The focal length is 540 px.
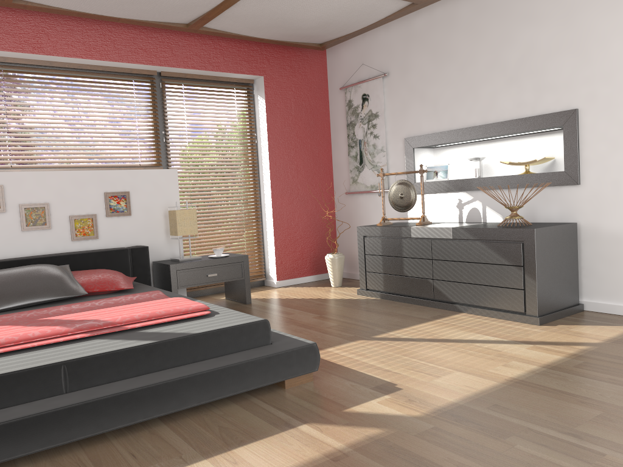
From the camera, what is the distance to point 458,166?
4783 mm

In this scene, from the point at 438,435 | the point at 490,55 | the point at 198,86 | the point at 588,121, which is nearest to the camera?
the point at 438,435

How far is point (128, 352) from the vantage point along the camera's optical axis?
221 cm

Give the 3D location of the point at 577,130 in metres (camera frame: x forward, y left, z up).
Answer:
(3.63, -1.79, 0.69)

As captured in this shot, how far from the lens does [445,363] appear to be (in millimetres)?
2741

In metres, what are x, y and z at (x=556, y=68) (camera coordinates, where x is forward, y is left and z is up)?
(3.73, -1.69, 1.14)

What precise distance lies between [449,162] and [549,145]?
3.15 ft

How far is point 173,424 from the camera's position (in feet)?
7.15

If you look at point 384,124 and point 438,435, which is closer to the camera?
point 438,435

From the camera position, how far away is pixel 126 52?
4.53 m

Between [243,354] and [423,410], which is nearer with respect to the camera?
[423,410]

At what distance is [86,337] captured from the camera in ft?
7.97

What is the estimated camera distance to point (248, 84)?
5447 mm

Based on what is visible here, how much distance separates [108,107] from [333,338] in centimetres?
285

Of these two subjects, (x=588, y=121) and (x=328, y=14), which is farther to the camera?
(x=328, y=14)

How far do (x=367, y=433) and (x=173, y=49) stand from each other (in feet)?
12.9

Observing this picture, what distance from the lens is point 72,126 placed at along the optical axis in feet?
14.7

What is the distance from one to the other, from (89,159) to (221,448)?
3.40m

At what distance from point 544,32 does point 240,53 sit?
271cm

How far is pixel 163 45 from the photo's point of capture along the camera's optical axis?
186 inches

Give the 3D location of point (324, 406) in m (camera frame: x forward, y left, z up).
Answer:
(2.27, -0.05, -0.73)

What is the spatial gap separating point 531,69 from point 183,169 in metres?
3.05

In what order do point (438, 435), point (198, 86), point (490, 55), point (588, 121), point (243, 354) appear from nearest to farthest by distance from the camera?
point (438, 435) → point (243, 354) → point (588, 121) → point (490, 55) → point (198, 86)
